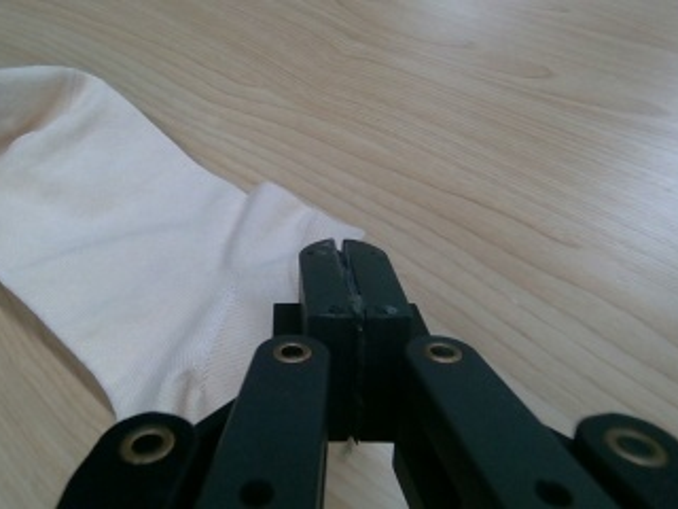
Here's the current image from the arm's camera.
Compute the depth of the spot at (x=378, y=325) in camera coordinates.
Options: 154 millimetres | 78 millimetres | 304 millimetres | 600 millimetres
78 millimetres

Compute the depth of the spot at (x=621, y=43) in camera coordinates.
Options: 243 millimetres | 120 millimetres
243 millimetres

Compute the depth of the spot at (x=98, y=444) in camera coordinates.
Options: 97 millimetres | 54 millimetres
54 millimetres

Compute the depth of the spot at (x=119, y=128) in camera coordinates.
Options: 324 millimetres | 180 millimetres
180 millimetres

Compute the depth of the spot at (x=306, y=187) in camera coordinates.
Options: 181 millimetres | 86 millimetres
181 millimetres

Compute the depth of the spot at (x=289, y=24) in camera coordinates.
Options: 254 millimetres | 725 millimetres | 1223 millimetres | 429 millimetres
254 millimetres

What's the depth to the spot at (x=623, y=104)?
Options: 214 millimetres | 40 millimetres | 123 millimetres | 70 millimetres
214 millimetres

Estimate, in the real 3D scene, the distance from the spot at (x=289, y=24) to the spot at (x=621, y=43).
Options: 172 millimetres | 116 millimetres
172 millimetres

